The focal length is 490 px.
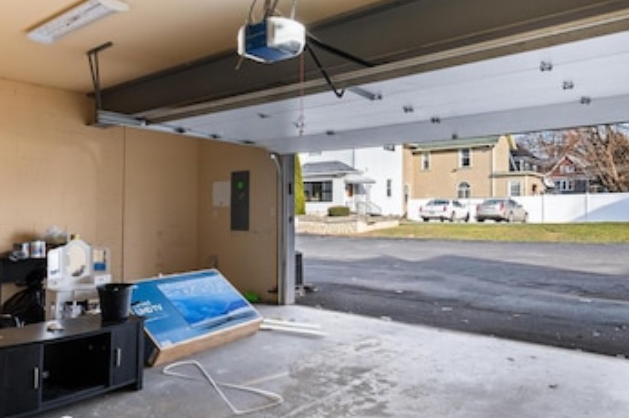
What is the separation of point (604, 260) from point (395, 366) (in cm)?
961

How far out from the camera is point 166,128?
6.34 metres

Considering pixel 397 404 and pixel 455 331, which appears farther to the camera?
pixel 455 331

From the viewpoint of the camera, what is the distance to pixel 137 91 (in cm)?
617

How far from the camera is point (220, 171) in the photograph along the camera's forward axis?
27.9 ft

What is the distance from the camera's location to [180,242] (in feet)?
27.7

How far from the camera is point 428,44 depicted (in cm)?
382

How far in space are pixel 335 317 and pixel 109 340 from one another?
3712 mm

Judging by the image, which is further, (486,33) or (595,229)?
(595,229)

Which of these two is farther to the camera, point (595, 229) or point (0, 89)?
point (595, 229)

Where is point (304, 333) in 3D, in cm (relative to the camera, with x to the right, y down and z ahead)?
(-16, 146, 574)

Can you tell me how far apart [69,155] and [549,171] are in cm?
2535

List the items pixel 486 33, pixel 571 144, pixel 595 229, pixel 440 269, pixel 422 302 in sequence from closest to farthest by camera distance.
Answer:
pixel 486 33
pixel 422 302
pixel 440 269
pixel 595 229
pixel 571 144

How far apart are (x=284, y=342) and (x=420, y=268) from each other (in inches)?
262

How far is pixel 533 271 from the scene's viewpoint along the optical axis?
36.3ft

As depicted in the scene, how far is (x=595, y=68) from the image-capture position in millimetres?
4166

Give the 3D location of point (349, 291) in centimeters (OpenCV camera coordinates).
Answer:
(55, 145, 871)

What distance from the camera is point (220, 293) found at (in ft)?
18.7

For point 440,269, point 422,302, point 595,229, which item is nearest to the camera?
point 422,302

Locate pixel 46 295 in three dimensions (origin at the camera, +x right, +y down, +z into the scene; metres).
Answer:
(-2.90, 0.93, 4.90)

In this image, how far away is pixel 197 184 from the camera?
879 centimetres

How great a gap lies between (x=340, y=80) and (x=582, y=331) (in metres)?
4.43

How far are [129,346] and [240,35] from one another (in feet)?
8.11
